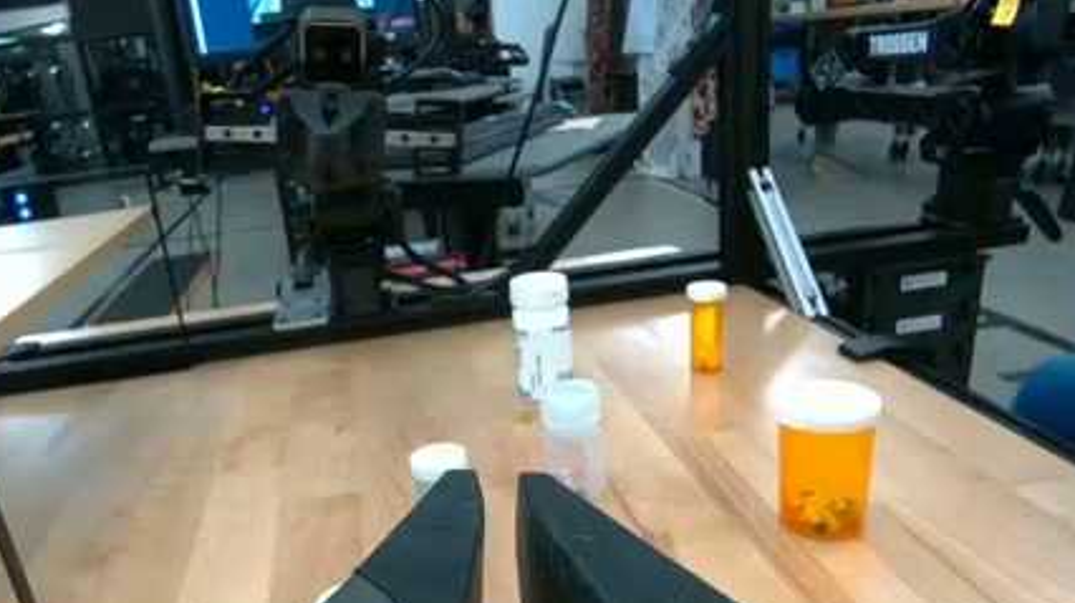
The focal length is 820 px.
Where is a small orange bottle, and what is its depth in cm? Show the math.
Pixel: (705, 291)
Edges: (706, 281), (706, 372)
Size in the image = 372 - 281 = 91 px
Real size ≈ 6.6 cm
Distance = focal length × real size / size in the image = 820 × 6.6 / 91 = 59.5 cm
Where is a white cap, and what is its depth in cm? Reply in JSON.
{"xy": [823, 404], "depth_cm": 37.5}
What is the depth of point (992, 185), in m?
0.77
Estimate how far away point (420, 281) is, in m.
0.79
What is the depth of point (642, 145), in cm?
71.3
